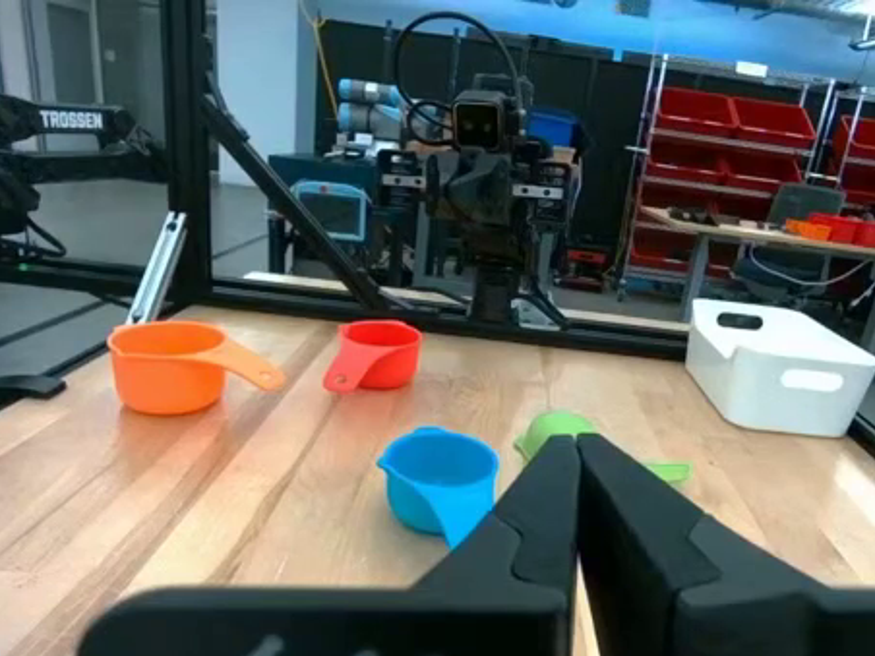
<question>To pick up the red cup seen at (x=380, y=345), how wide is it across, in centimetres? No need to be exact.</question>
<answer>approximately 8 cm</answer>
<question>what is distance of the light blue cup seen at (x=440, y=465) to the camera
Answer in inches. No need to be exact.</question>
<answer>approximately 17 in</answer>
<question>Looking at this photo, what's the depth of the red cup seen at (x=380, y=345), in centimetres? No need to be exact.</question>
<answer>approximately 54 cm</answer>
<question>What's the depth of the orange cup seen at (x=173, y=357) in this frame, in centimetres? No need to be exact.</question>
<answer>approximately 46 cm</answer>
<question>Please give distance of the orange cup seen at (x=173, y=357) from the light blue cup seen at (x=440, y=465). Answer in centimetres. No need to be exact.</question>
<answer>approximately 21 cm</answer>
